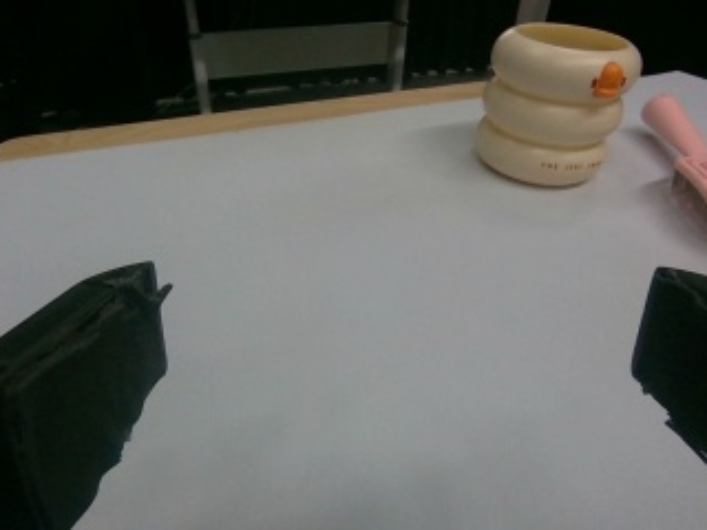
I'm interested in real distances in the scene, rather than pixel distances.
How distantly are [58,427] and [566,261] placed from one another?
0.29 meters

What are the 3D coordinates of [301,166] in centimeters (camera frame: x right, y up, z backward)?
(-4.1, 7.7, -37.6)

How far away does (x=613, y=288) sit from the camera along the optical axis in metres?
0.28

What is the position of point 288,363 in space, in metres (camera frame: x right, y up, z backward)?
(-0.031, -0.046, -0.226)

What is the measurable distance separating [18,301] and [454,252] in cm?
24.3

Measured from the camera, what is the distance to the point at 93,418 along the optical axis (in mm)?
67

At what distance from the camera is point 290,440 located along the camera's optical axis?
0.19 meters

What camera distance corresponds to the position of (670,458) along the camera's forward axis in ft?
0.64

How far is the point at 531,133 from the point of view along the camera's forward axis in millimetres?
346

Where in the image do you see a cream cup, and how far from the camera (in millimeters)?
(557, 102), 330 millimeters

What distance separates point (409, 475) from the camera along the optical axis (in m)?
0.18

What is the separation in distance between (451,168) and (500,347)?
0.621 feet

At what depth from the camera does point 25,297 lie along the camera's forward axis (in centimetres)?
25.0

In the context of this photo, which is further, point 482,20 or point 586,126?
point 482,20

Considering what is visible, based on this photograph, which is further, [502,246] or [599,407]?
[502,246]

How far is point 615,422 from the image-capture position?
208 mm

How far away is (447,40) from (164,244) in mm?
2443

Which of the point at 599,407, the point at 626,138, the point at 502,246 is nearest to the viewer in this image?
the point at 599,407
